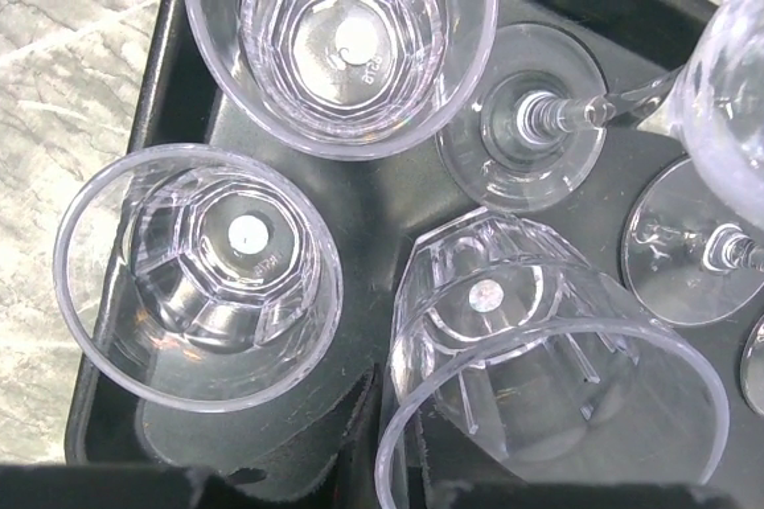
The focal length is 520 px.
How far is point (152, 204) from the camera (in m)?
0.14
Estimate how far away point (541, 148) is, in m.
0.18
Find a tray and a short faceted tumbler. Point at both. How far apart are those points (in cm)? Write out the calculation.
Tray: at (377, 205), depth ≈ 19.0 cm
Short faceted tumbler: at (200, 278), depth ≈ 18.0 cm
Gap in the image plane ≈ 6.7 cm
Depth gap = 19.0 - 18.0 = 1.0 cm
Distance = √(gap in the image plane² + depth gap²) = √(6.7² + 1.0²) = 6.8 cm
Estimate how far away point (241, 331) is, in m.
0.17
